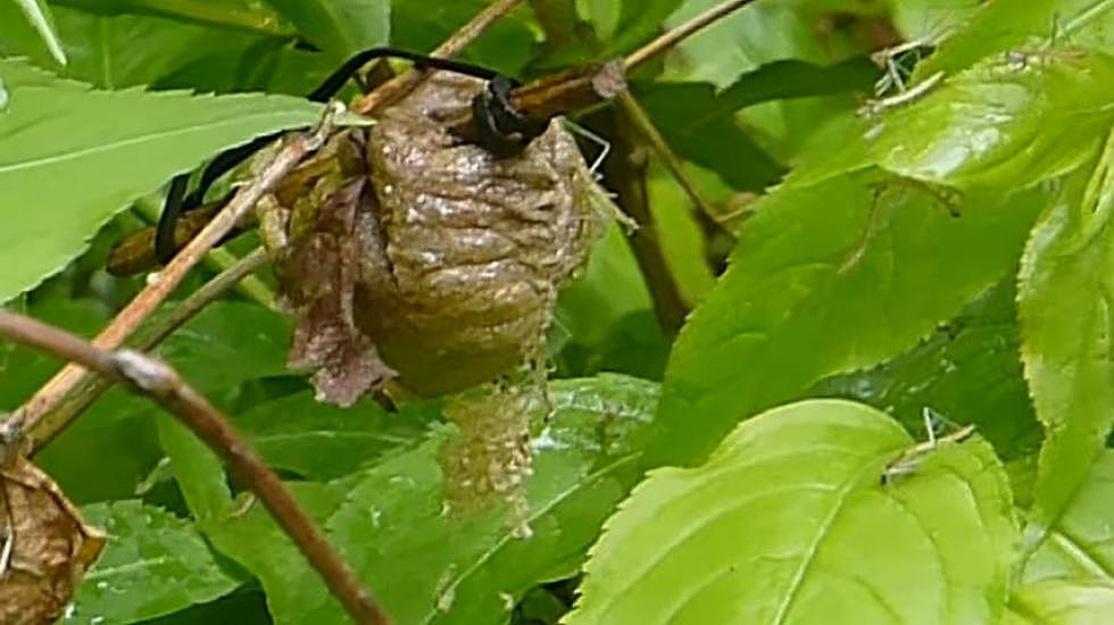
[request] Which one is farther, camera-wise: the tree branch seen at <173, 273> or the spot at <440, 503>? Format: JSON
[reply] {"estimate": "spot at <440, 503>"}
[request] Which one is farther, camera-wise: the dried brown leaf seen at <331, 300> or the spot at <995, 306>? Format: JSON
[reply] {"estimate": "spot at <995, 306>"}
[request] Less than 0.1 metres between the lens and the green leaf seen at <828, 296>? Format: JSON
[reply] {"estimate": false}
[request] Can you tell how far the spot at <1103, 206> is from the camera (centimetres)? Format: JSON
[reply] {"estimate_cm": 30.5}
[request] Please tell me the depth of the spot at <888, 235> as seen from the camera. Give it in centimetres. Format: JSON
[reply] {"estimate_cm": 32.7}
